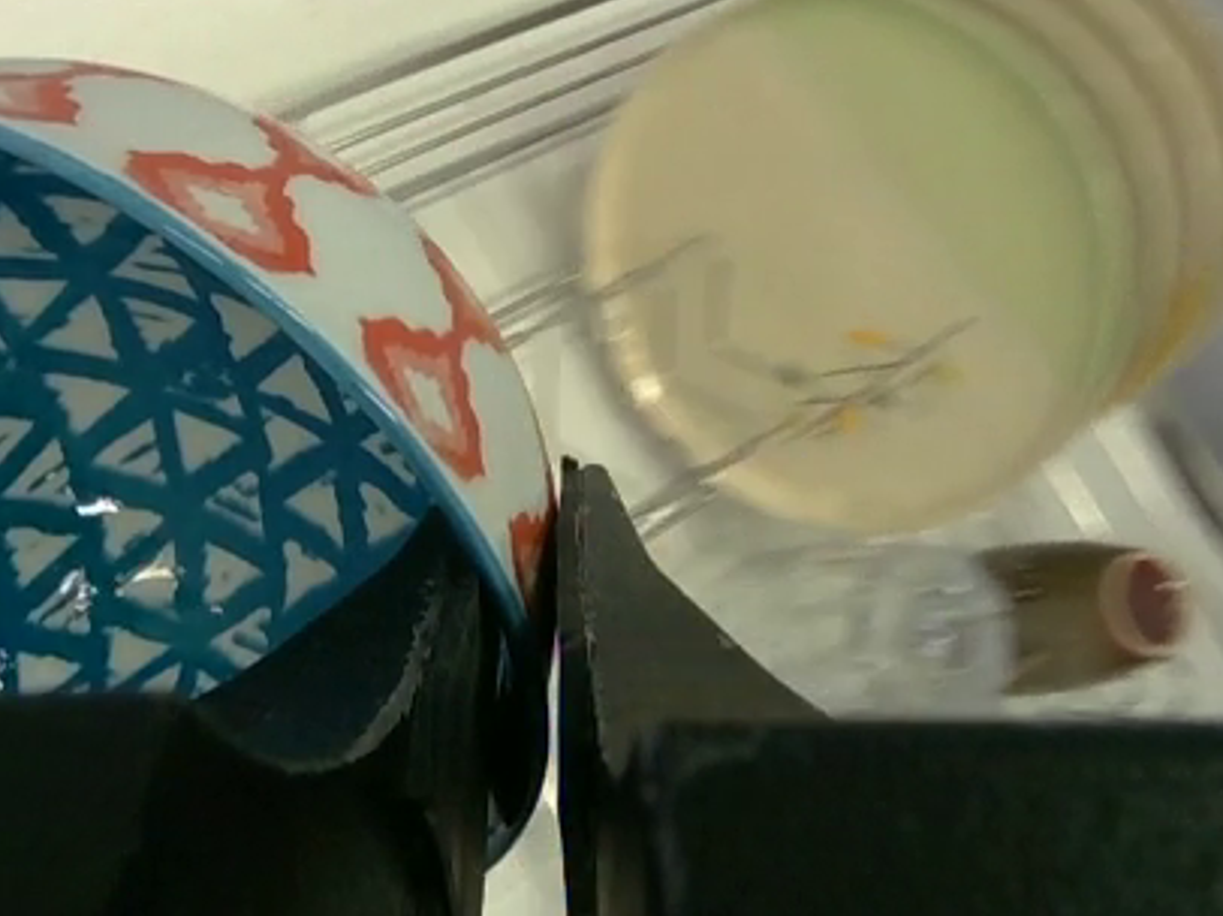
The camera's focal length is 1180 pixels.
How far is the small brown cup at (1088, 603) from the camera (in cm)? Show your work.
True span ≈ 5.8 cm
Opposite edges: (1077, 542), (1102, 681)
Span in pixels = √((1102 - 1077)² + (681 - 542)²) = 141 px
Depth = focal length · true span / span in pixels = 1180 · 5.8 / 141 = 48.5 cm
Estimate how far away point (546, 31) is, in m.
0.573
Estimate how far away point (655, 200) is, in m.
0.462
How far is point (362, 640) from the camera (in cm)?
9.2
